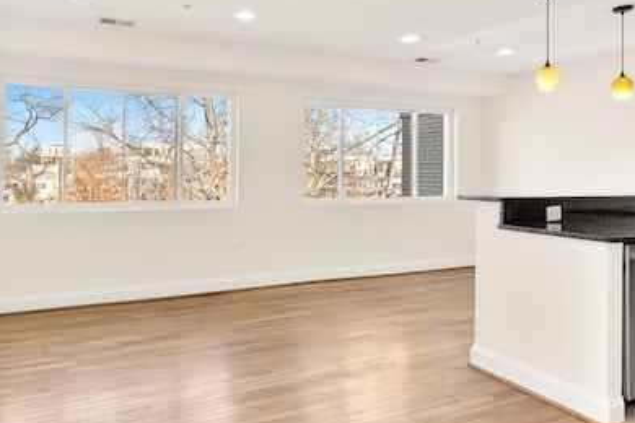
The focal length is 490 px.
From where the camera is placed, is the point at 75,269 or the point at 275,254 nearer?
the point at 75,269

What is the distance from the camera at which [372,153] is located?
6.59m

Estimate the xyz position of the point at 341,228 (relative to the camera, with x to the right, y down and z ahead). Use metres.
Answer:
(0.27, 0.20, 6.22)

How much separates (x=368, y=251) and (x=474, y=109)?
268cm

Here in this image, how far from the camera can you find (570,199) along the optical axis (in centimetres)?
380

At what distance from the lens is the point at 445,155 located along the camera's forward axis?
720 centimetres

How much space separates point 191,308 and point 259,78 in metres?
2.65

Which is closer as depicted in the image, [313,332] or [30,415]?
[30,415]

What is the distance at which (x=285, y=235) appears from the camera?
5838 millimetres

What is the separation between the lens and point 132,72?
476 cm

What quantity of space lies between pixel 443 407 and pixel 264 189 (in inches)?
129

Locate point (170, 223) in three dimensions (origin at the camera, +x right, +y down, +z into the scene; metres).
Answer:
(-1.60, 0.13, 5.11)

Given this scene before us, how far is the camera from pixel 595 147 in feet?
20.2

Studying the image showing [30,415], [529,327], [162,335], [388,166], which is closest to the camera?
[30,415]

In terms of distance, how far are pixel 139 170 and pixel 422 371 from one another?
11.0 feet

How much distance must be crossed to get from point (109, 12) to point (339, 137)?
3.24 meters

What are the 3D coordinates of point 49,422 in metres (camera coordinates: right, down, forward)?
(-1.43, 1.12, 2.54)

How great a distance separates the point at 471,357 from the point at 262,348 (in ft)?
4.87

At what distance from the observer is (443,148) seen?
7.20 m

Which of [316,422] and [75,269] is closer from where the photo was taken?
[316,422]

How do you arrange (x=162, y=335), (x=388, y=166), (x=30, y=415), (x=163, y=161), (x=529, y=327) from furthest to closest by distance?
1. (x=388, y=166)
2. (x=163, y=161)
3. (x=162, y=335)
4. (x=529, y=327)
5. (x=30, y=415)

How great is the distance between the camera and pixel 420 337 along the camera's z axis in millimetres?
4187

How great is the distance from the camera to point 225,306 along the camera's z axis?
16.0 ft
